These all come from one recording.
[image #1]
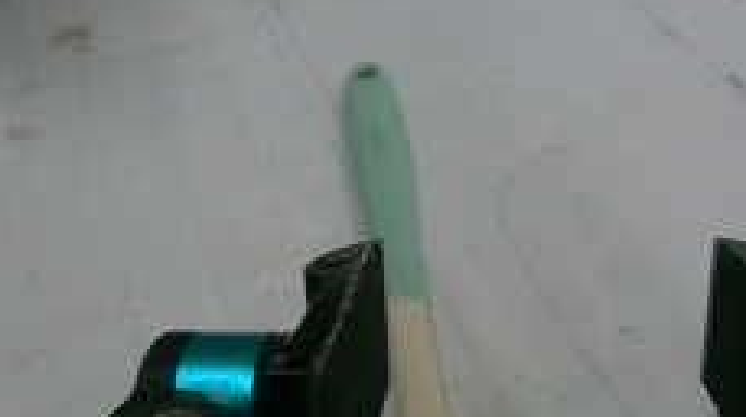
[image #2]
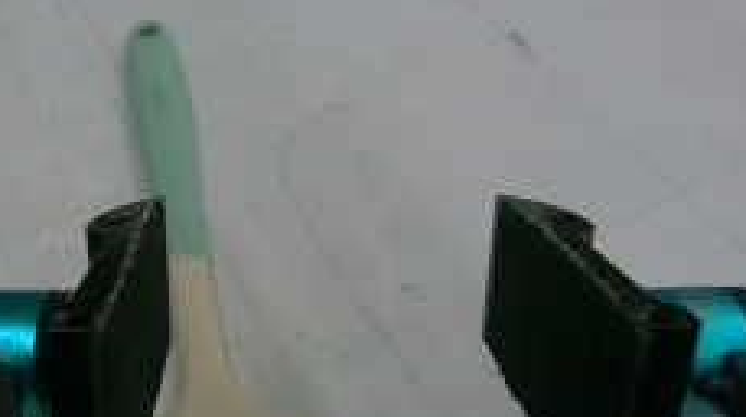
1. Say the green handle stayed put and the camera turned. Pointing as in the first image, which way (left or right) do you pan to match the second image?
right
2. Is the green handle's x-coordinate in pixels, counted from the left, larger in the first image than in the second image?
yes
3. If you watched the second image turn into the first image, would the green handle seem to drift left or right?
right
